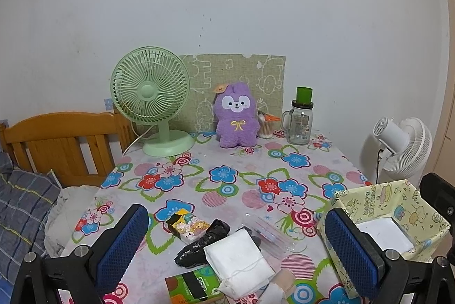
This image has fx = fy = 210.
With the gripper fingers opening to 20 centimetres, is the purple plush at column 237, row 127 too wide to fit between them?
Options: No | Yes
Answer:
No
The purple plush at column 237, row 127 stays put; if you carried the green fan at column 149, row 83 there, would you move it right or left across the image?
Options: right | left
Answer:
right
